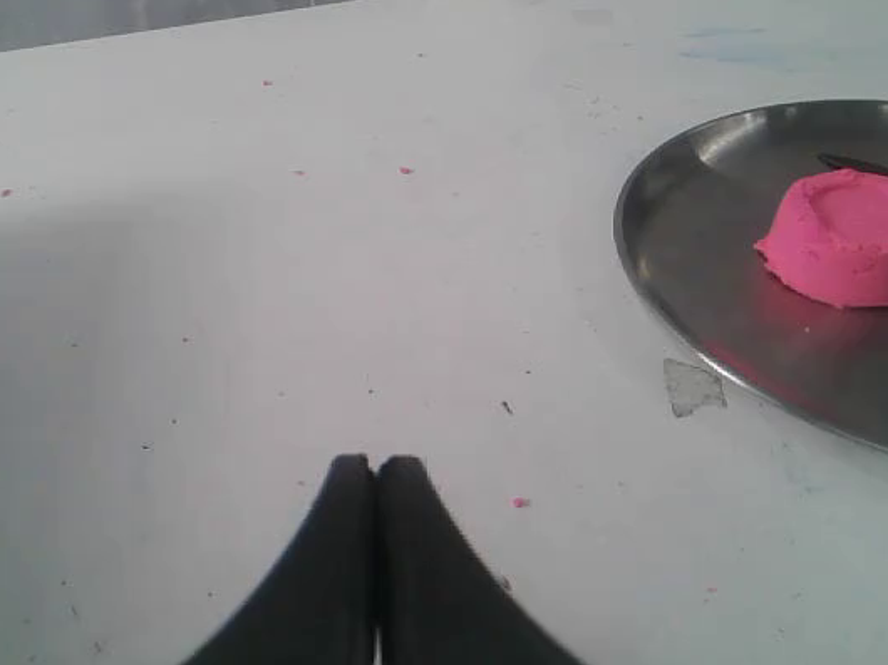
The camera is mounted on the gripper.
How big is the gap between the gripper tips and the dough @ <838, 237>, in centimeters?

The distance from the fingertips to the dough @ <838, 237> is 29.0 cm.

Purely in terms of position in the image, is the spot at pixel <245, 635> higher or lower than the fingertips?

In the image, the spot at pixel <245, 635> appears lower than the fingertips.

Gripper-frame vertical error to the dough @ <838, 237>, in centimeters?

In the gripper's own frame, the vertical correction needed to align with the dough @ <838, 237> is 2.3 cm down.

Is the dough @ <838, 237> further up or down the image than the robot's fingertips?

The dough @ <838, 237> is further up in the image.

